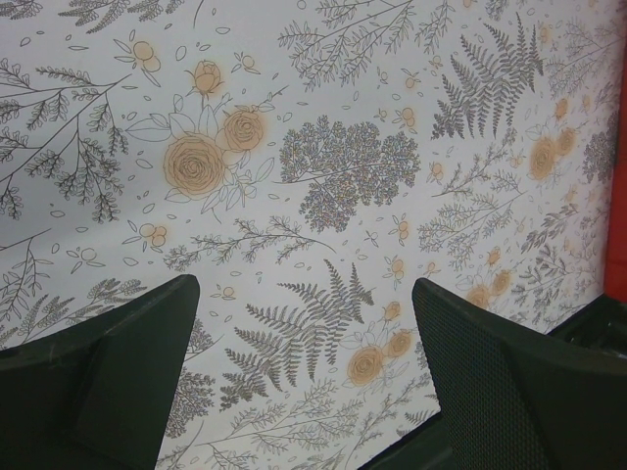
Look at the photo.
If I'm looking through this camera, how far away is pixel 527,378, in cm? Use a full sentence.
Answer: The camera sees pixel 527,378 at a depth of 7 cm.
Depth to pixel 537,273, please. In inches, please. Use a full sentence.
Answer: From the lens, pixel 537,273 is about 18 in away.
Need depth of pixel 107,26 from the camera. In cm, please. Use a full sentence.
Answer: Along the camera's viewing axis, pixel 107,26 is 21 cm out.
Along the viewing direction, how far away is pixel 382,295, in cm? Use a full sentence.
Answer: In camera coordinates, pixel 382,295 has a depth of 35 cm.
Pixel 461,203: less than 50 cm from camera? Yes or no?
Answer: yes
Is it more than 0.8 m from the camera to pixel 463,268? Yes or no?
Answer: no
